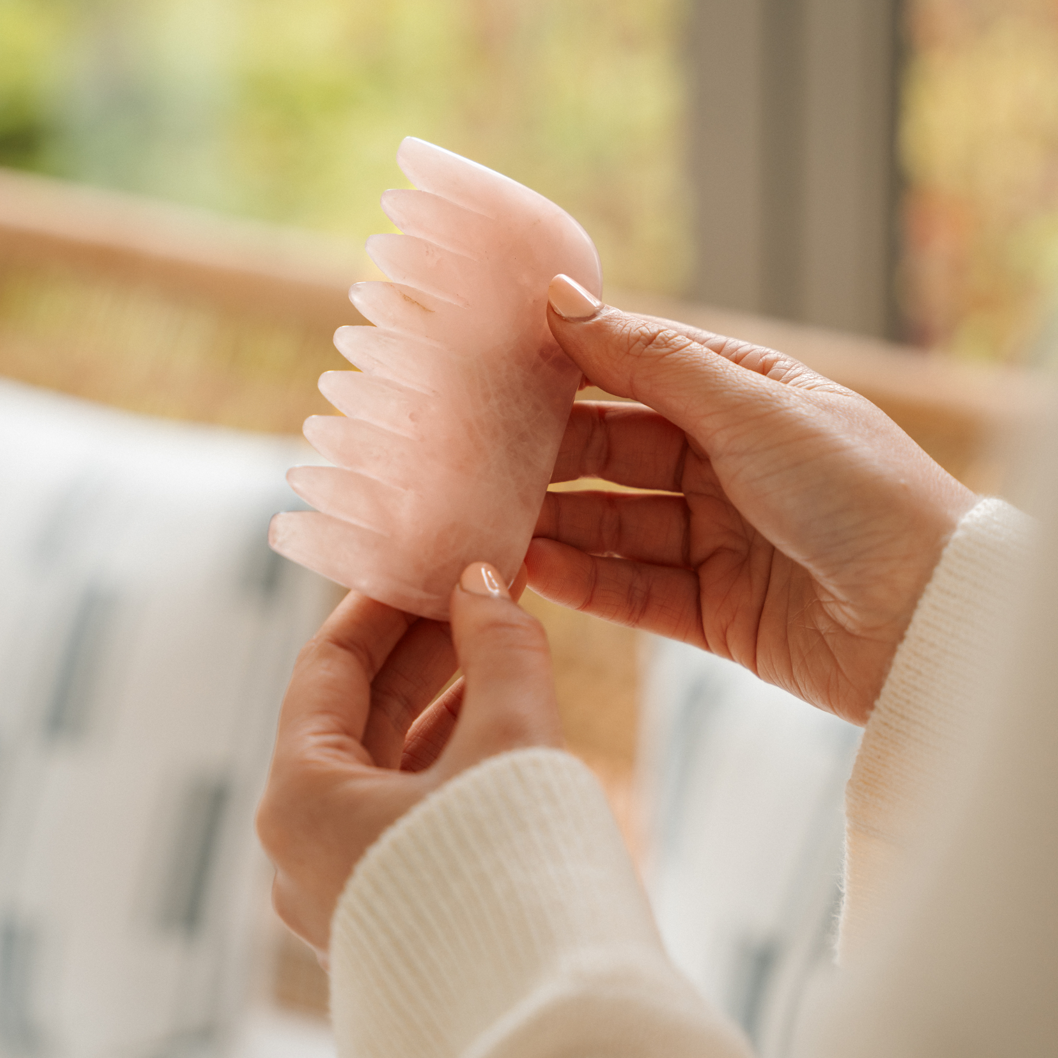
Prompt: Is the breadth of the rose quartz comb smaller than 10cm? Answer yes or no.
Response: Yes.

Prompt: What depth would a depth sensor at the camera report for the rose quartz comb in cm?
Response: 33.2

